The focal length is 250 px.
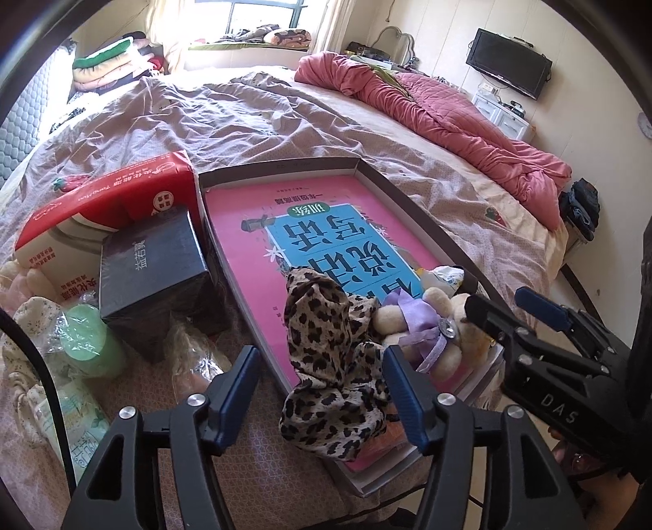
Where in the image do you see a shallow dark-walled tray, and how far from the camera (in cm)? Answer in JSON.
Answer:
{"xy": [383, 179], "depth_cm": 30.0}

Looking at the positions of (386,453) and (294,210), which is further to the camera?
(294,210)

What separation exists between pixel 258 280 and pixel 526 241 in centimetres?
43.5

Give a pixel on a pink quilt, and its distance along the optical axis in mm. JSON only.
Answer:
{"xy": [448, 118], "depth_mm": 615}

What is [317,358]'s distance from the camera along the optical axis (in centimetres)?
11.2

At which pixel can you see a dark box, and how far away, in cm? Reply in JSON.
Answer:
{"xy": [154, 265], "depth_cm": 12.1}

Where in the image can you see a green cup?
(89, 338)

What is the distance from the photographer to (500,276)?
0.899 feet

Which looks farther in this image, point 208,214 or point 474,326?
point 208,214

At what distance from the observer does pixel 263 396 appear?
0.486ft

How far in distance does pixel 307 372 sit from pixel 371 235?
18.8cm

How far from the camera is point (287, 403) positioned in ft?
0.33

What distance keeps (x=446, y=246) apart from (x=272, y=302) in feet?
0.65

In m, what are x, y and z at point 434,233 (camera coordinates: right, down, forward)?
(0.128, -0.059, 0.265)

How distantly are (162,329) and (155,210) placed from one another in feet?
0.29

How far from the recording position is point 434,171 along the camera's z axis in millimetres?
410

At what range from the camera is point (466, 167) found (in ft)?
1.89

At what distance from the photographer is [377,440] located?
0.393 feet

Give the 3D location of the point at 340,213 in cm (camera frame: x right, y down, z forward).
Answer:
(1.9, -8.1, 27.3)

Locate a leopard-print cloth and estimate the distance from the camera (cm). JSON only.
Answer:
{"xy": [326, 338], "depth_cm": 11.5}

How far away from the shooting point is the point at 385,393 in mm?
119

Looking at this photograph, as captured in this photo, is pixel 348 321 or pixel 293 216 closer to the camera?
pixel 348 321

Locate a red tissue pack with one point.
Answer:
[110, 196]
